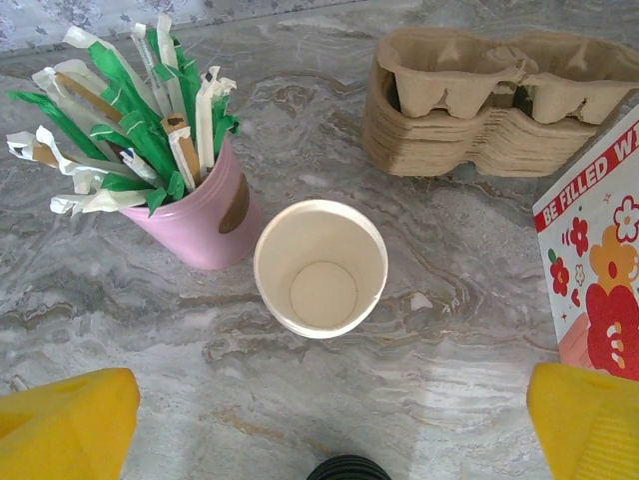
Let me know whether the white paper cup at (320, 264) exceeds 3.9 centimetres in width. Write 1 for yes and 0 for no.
1
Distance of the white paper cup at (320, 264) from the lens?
roughly 36.1 centimetres
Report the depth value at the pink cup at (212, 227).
roughly 33.2 centimetres
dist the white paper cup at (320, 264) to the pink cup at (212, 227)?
roughly 10.2 centimetres
